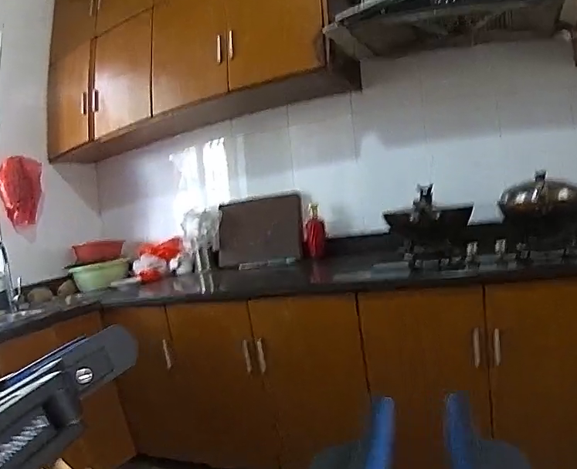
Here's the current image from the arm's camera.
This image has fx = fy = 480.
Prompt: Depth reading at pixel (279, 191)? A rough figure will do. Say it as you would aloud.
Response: Two hundred twelve centimetres

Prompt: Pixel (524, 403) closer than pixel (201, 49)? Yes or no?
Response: Yes

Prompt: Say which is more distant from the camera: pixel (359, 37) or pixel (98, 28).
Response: Pixel (98, 28)

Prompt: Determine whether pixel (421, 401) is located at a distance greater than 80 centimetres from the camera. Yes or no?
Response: Yes

